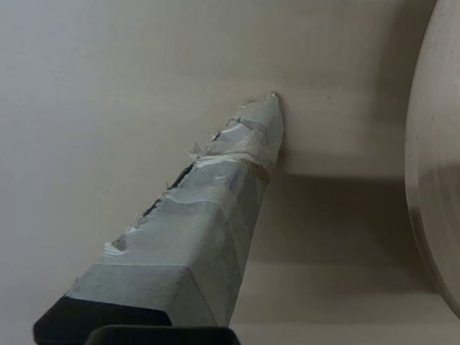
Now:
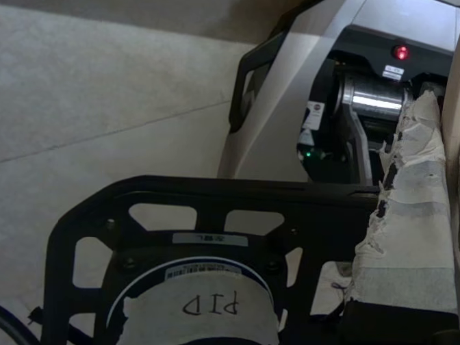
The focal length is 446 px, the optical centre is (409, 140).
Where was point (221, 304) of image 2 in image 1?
out of view
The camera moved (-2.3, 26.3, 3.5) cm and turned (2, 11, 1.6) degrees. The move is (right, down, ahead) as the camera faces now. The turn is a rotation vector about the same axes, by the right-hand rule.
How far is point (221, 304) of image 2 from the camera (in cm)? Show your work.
Match in image 1: out of view, so can't triangulate
Depth ~ 20.9 cm
